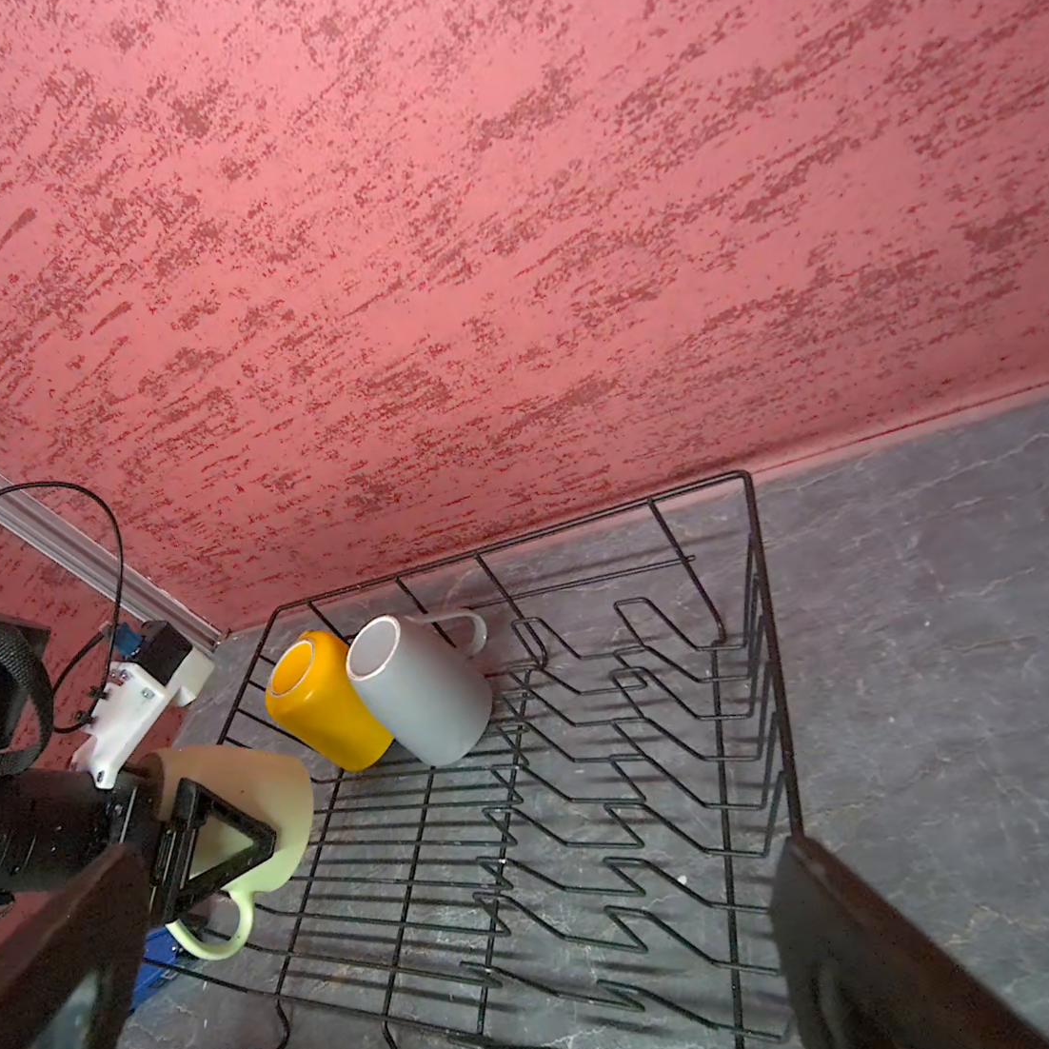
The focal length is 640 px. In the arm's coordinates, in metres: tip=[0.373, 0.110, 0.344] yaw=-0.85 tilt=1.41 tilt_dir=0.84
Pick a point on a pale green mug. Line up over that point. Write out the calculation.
Pale green mug: at (241, 790)
Spot straight below the gripper: below the picture
Gap right in the picture: about -0.274 m
Gap up in the picture: about 0.179 m
Picture right, in the arm's axes = (cos(yaw), sin(yaw)) = (cos(-0.85), sin(-0.85)) = (0.660, -0.751)
Picture up, in the arm's axes = (-sin(yaw), cos(yaw)) = (0.751, 0.660)
Move = gap right * picture right + gap up * picture up = -0.274 * (0.660, -0.751) + 0.179 * (0.751, 0.660) = (-0.046, 0.324) m
Target = tip + move = (0.373, 0.110) + (-0.046, 0.324) = (0.327, 0.434) m
Length of the move = sqrt((-0.046)^2 + 0.324^2) = 0.327 m
Lined up before the move (within 0.02 m)? 0.327 >= 0.02, so no
